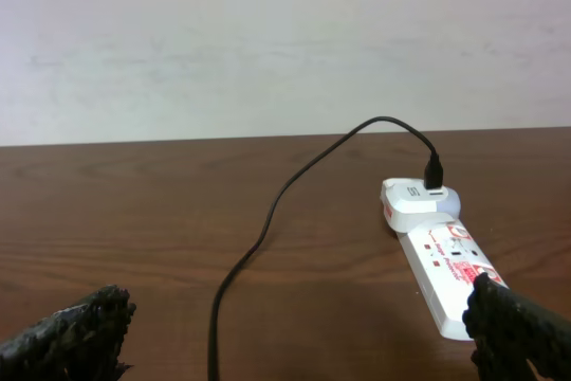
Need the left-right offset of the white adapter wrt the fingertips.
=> 14 centimetres right
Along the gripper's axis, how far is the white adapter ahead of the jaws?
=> 18 centimetres
